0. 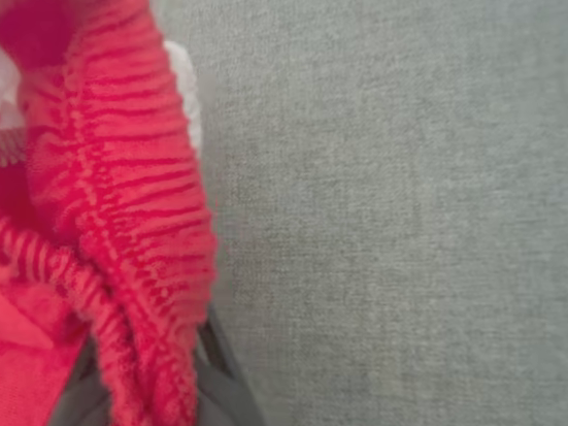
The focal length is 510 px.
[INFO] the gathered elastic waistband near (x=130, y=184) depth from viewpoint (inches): 3.0
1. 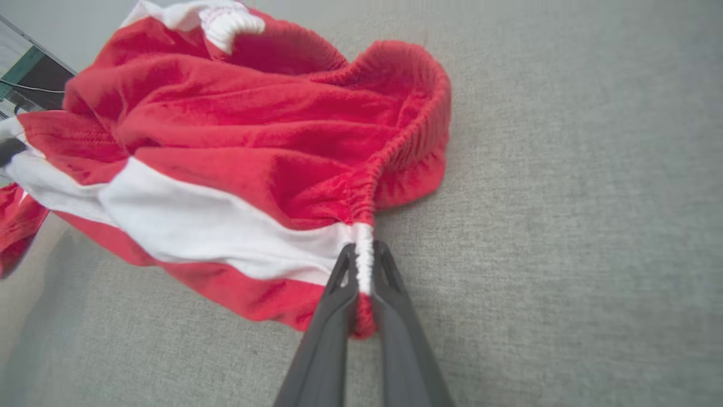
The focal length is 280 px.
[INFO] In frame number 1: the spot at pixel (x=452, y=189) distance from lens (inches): 4.2
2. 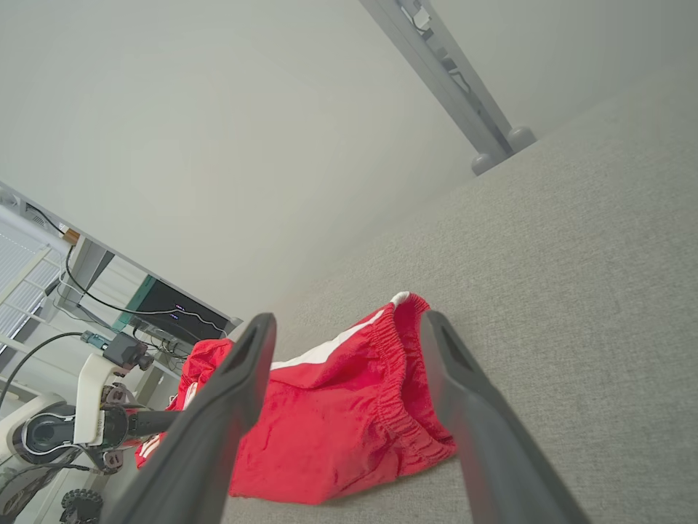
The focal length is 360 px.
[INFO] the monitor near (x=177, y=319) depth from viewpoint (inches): 61.9
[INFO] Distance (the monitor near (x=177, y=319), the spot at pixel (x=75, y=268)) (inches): 19.0
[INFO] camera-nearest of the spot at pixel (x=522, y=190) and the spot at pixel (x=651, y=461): spot at pixel (x=651, y=461)
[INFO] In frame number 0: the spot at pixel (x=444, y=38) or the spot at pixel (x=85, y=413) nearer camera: spot at pixel (x=85, y=413)
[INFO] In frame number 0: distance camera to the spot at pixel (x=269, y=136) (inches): 6.0
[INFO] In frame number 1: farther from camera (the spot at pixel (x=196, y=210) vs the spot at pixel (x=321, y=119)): spot at pixel (x=321, y=119)
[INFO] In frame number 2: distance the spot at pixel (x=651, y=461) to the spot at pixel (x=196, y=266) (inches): 42.4
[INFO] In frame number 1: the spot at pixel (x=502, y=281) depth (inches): 3.4
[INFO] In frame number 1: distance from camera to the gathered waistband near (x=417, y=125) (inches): 3.8
